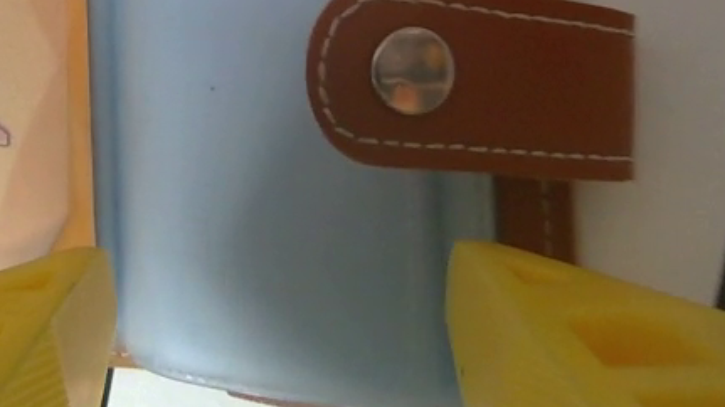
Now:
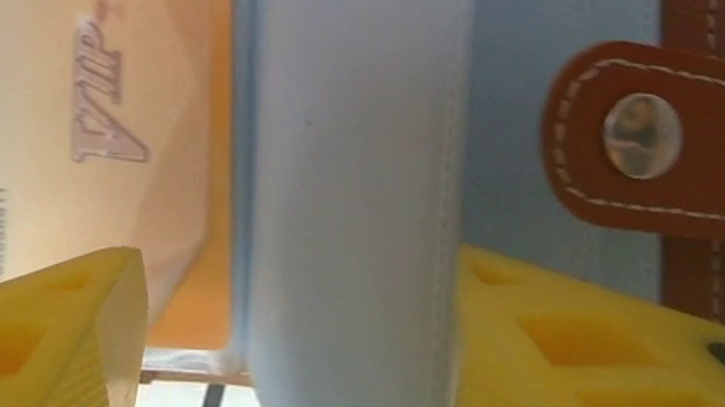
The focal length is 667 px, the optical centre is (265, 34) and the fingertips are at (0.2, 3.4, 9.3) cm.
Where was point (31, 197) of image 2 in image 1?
out of view
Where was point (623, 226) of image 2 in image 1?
[403, 166]
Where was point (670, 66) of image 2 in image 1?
out of view
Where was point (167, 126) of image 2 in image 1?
[27, 107]
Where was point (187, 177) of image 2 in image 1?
[49, 155]
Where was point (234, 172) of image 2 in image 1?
[95, 149]
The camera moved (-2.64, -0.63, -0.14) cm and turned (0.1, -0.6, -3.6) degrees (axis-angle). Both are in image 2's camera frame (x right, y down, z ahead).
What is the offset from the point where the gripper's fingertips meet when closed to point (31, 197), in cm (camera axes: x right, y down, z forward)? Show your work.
Same point in image 1: out of view, so can't triangulate
Estimated depth ≈ 13.4 cm
Right of the camera = (x - centre x) * depth / focal length = (31 - 265) * 13.4 / 667 = -4.7 cm
Down from the camera = (y - centre y) * depth / focal length = (197 - 34) * 13.4 / 667 = 3.3 cm
From the fingertips = (right, down, depth) - fingertips = (-4.7, 3.3, 13.4) - (0.2, 3.4, 9.3) = (-4.9, -0.1, 4.1) cm
Between the fingers? no
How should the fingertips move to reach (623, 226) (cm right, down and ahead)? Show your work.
Same point in image 1: (403, 166)
Lens distortion: small
Without the rotation = (403, 166) rotated by (-0.1, 0.6, 3.6) degrees = (402, 176)
Disparity in x = 402 - 623 = -221 px
Pixels from centre = 402 - 265 = 137 px
Depth = (focal length * move right - pixels from centre * move ahead) / disparity = (667 * (-2.64) - 137 * (-0.14)) / (-221) = (-1760.88 - (-19.18)) / (-221) = -1741.7 / (-221) = 7.9 cm
Right of the camera = (x - centre x) * depth / focal length = (623 - 265) * 7.9 / 667 = 4.2 cm
Down from the camera = (y - centre y) * depth / focal length = (226 - 34) * 7.9 / 667 = 2.3 cm
From the fingertips = (right, down, depth) - fingertips = (4.2, 2.3, 7.9) - (0.2, 3.4, 9.3) = (4.0, -1.1, -1.4) cm
Between the fingers? maybe
